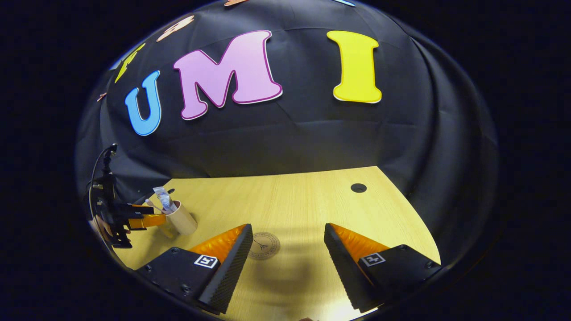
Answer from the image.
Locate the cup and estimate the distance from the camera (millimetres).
(180, 218), 279 millimeters
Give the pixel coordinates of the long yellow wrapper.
Not visible.
